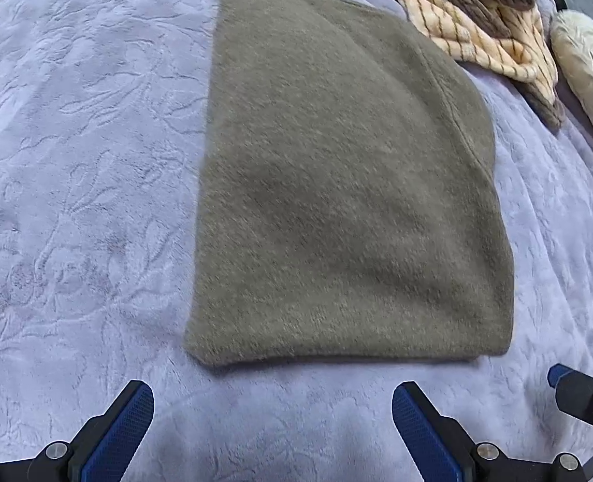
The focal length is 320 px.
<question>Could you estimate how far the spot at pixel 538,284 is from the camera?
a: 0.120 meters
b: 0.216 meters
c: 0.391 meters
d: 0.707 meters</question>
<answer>b</answer>
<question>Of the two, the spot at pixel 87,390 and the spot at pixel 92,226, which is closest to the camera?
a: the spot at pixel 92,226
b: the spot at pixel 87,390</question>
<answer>b</answer>
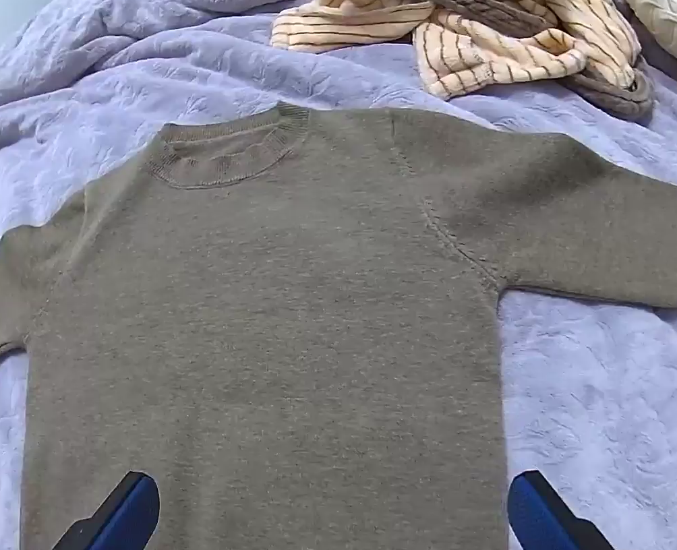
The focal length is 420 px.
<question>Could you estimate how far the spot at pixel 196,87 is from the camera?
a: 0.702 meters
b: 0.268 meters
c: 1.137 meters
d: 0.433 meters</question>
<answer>d</answer>
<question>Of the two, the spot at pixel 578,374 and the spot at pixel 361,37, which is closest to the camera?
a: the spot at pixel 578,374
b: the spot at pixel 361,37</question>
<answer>a</answer>
